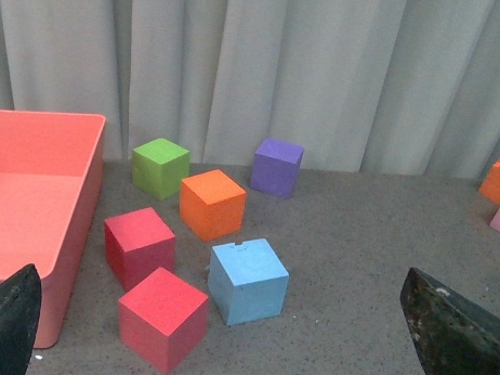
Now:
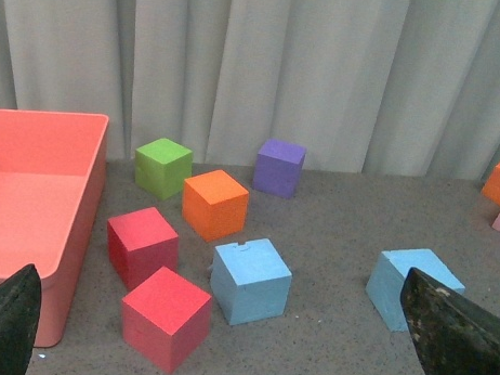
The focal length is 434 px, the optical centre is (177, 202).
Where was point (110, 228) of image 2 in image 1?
[107, 228]
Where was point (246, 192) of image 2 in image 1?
[243, 192]
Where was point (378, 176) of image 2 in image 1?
[376, 175]
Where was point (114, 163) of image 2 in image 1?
[111, 163]
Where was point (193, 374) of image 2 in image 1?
out of view
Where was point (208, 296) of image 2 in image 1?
[205, 296]
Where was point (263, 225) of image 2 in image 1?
[260, 225]
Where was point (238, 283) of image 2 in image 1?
[235, 283]
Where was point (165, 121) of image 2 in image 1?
[162, 121]
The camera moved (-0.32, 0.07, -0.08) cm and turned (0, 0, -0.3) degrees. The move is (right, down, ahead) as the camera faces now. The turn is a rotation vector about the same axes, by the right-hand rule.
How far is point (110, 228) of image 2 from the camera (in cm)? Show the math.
Same point in image 1: (107, 228)
Lens distortion: small
Corrected for the turn = (107, 228) rotated by (0, 0, 0.3) degrees = (107, 228)
Shift in x = 107 − 110 = -3 px, too small to triangulate
Depth ≈ 48.0 cm
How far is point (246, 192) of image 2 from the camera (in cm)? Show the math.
Same point in image 1: (243, 192)
Lens distortion: small
Corrected for the turn = (243, 192) rotated by (0, 0, 0.3) degrees = (243, 192)
Shift in x = 243 − 246 = -3 px, too small to triangulate
Depth ≈ 54.8 cm
